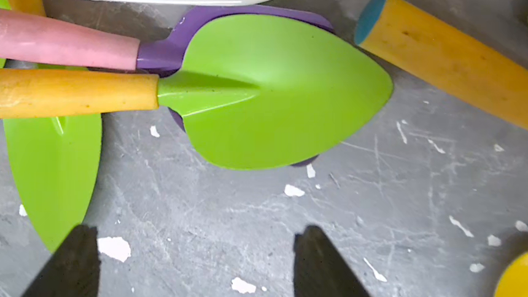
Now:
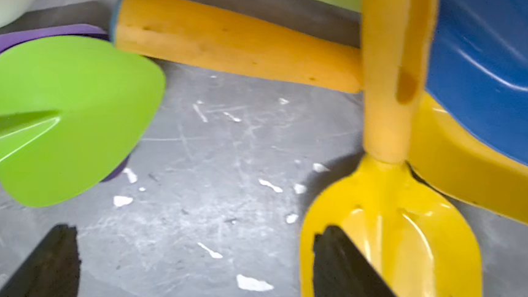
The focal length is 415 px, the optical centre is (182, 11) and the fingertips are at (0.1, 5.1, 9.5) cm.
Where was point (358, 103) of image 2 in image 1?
out of view
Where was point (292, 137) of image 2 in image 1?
[499, 186]
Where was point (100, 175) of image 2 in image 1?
[293, 159]
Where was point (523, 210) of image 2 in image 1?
out of view
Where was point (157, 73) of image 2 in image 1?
[384, 81]
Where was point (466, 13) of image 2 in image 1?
out of view
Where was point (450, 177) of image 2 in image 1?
out of view
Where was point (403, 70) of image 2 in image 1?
out of view
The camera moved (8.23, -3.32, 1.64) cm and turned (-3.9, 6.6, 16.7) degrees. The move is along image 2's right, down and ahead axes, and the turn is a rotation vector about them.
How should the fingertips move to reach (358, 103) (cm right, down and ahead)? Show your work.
In image 1: out of view, so can't triangulate
Depth ≈ 17.9 cm
Right of the camera ≈ 7.6 cm
Down from the camera ≈ 3.7 cm
From the fingertips = (right, down, depth) − fingertips = (7.6, 3.7, 17.9) − (0.1, 5.1, 9.5) = (7.5, -1.4, 8.4) cm
Between the fingers? no
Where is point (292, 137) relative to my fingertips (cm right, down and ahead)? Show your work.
In image 1: (499, 186)
Lens distortion: small
With the camera's turn undone = (499, 186) rotated by (3.9, -6.6, -16.7) degrees = (453, 60)
Disparity in x = 453 − 292 = 161 px
Pixels from centre = 453 − 182 = 271 px
Depth = (focal length × move right − pixels from centre × move ahead) ÷ disparity = (415 × 8.23 − 271 × 1.64) ÷ 161 = (3415.45 − 444.44) ÷ 161 = 2971.01 ÷ 161 = 18.5 cm
Right of the camera ≈ 4.9 cm
Down from the camera ≈ 5.2 cm
From the fingertips = (right, down, depth) − fingertips = (4.9, 5.2, 18.5) − (0.1, 5.1, 9.5) = (4.8, 0.1, 9.0) cm
Between the fingers? no
